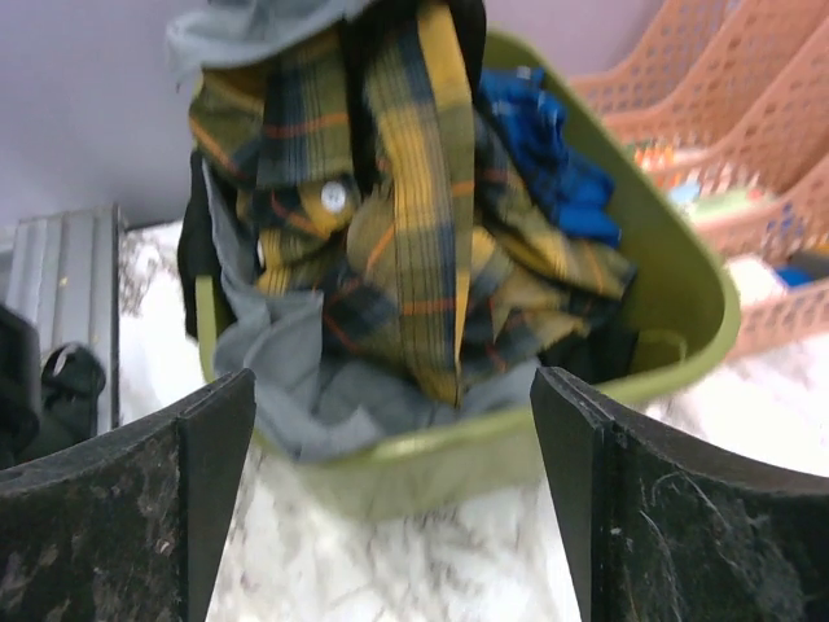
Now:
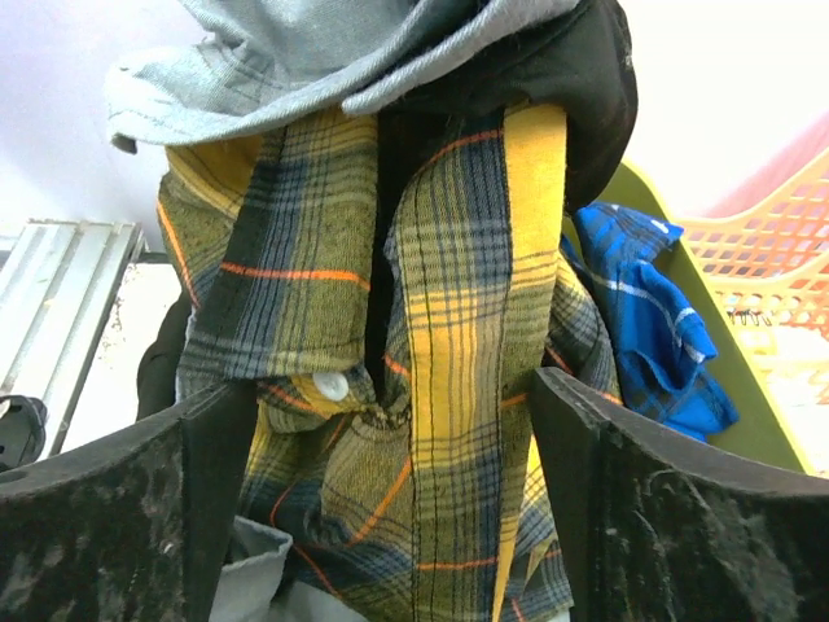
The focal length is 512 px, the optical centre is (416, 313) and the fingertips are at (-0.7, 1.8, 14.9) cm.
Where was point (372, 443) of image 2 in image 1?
[371, 209]
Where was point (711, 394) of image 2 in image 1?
[597, 174]
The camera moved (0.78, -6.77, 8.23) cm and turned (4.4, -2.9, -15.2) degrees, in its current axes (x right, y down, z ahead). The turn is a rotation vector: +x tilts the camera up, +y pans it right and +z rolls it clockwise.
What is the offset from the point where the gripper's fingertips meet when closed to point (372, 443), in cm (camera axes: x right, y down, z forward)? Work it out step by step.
In image 1: (371, 209)
Lens distortion: small
Without the rotation = (371, 209) rotated by (-4.4, 2.9, 15.2) degrees = (420, 245)
Disparity in y = 245 - 443 = -198 px
Pixels from centre = 245 - 313 = -68 px
Depth = (focal length * move down - pixels from centre * move ahead) / disparity = (512 * (-6.77) - (-68) * 8.23) / (-198) = (-3466.24 - (-559.64)) / (-198) = -2906.6 / (-198) = 14.7 cm
Right of the camera = (x - centre x) * depth / focal length = (372 - 416) * 14.7 / 512 = -1.3 cm
Down from the camera = (y - centre y) * depth / focal length = (443 - 313) * 14.7 / 512 = 3.7 cm
Offset = (right, down, depth) - fingertips = (-1.3, 3.7, 14.7) - (-0.7, 1.8, 14.9) = (-0.6, 1.9, -0.2) cm
Between the fingers? maybe
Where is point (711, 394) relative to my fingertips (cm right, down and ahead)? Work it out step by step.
In image 1: (597, 174)
Lens distortion: small
Without the rotation = (597, 174) rotated by (-4.4, 2.9, 15.2) degrees = (649, 268)
Disparity in y = 268 - 394 = -126 px
Pixels from centre = 268 - 313 = -45 px
Depth = (focal length * move down - pixels from centre * move ahead) / disparity = (512 * (-6.77) - (-45) * 8.23) / (-126) = (-3466.24 - (-370.35)) / (-126) = -3095.89 / (-126) = 24.6 cm
Right of the camera = (x - centre x) * depth / focal length = (711 - 416) * 24.6 / 512 = 14.2 cm
Down from the camera = (y - centre y) * depth / focal length = (394 - 313) * 24.6 / 512 = 3.9 cm
Offset = (right, down, depth) - fingertips = (14.2, 3.9, 24.6) - (-0.7, 1.8, 14.9) = (14.9, 2.1, 9.7) cm
Between the fingers? no
